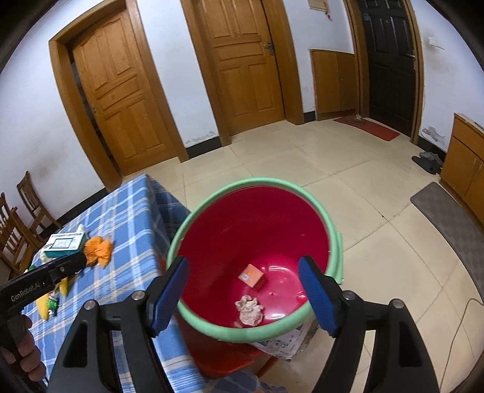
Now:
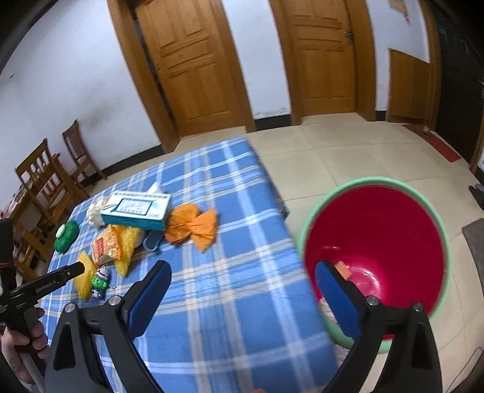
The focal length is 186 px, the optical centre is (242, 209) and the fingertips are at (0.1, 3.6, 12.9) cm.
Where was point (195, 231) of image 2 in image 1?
[98, 255]
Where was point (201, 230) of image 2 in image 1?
[101, 253]
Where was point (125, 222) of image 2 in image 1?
[58, 255]
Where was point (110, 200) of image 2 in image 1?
[49, 241]
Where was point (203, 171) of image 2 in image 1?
[112, 210]
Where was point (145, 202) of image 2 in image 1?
[68, 239]
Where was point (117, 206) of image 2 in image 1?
[52, 245]
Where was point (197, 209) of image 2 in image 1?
[101, 239]
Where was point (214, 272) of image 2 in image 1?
[108, 280]
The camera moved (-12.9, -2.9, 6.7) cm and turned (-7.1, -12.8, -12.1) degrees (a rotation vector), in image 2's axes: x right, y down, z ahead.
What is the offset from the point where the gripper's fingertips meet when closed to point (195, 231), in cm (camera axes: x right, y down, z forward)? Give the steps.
In image 1: (98, 255)
Lens distortion: too large to triangulate
Depth by eye ≈ 21.7 cm
Right of the camera ≈ -5.7 cm
Down from the camera ≈ 2.6 cm
From the fingertips = (right, down, depth) - fingertips = (-5.7, 2.6, 21.7) - (0.1, 3.6, 12.9) = (-5.8, -1.0, 8.8) cm
Between the fingers? no
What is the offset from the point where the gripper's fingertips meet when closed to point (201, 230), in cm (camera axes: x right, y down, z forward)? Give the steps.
In image 1: (101, 253)
Lens distortion: too large to triangulate
Depth by eye ≈ 21.5 cm
Right of the camera = (x - centre x) · depth / focal length = (201 - 242) · 21.5 / 186 = -4.7 cm
Down from the camera = (y - centre y) · depth / focal length = (230 - 209) · 21.5 / 186 = 2.4 cm
From the fingertips = (right, down, depth) - fingertips = (-4.7, 2.4, 21.5) - (0.1, 3.6, 12.9) = (-4.8, -1.2, 8.6) cm
Between the fingers? no
